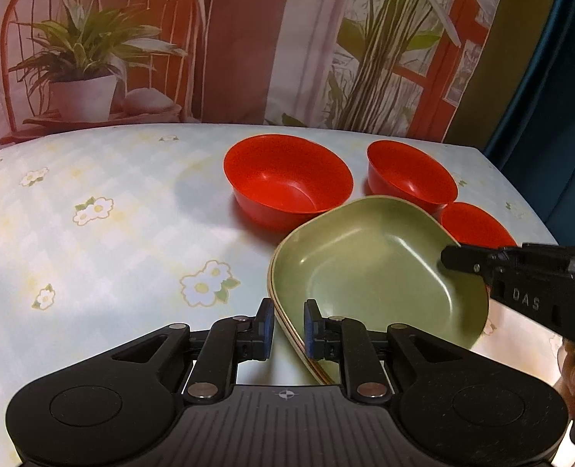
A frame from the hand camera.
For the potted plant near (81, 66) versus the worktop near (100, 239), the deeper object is the potted plant.
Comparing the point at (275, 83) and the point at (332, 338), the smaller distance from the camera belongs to the point at (332, 338).
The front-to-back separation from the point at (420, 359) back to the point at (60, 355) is 2.5 in.
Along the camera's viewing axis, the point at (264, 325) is 4.1 in out.
